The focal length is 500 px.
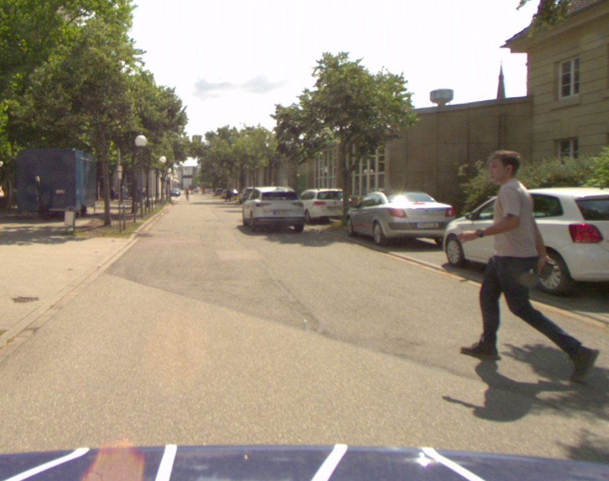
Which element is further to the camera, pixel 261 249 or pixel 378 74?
pixel 378 74

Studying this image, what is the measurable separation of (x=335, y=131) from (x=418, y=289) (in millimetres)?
11394

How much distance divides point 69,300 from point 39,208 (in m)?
13.7

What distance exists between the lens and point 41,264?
1009cm

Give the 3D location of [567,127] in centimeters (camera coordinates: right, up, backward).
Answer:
(965, 451, -2252)

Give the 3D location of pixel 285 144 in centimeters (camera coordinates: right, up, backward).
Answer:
(-136, 561, -2967)

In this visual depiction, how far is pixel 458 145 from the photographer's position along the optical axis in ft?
77.8

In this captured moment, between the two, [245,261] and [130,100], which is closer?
[245,261]

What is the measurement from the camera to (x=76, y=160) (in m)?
18.9

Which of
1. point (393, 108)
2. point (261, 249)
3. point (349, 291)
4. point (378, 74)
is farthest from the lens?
point (378, 74)

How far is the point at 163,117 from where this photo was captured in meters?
23.4

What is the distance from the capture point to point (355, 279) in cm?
979

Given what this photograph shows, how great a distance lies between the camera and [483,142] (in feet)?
78.5

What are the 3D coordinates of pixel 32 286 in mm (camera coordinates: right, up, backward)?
(-4712, -839, -7924)

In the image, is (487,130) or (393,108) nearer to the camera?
(393,108)

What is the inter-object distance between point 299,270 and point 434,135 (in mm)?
14892

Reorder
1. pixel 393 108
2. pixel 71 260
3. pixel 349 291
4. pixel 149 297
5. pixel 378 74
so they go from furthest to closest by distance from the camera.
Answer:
1. pixel 378 74
2. pixel 393 108
3. pixel 71 260
4. pixel 349 291
5. pixel 149 297

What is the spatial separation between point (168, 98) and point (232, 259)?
1664 cm

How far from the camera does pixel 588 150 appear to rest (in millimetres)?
21583

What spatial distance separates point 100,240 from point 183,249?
327cm

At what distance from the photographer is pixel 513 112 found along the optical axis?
24.1m

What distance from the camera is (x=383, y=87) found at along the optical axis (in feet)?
57.4

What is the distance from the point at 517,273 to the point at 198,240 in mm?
12580
